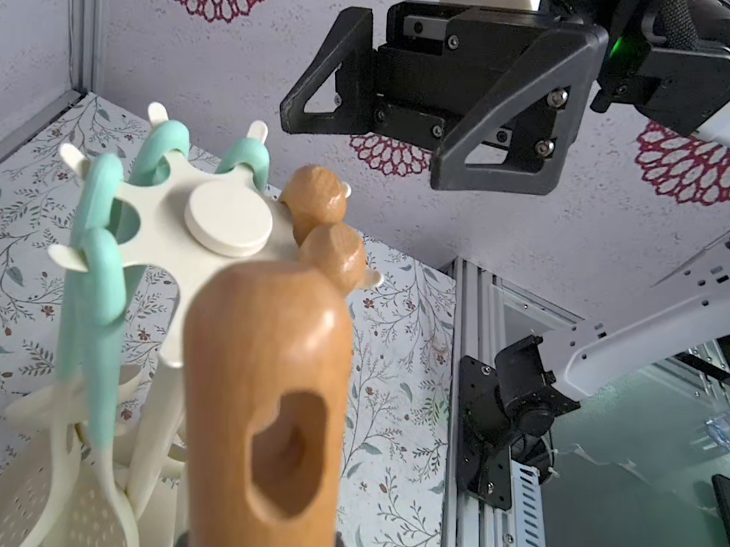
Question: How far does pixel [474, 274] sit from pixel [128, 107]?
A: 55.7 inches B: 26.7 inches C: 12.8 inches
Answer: B: 26.7 inches

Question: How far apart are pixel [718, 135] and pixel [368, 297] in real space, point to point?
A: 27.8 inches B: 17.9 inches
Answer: B: 17.9 inches

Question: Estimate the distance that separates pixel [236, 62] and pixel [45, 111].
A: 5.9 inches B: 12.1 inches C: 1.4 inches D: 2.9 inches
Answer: B: 12.1 inches

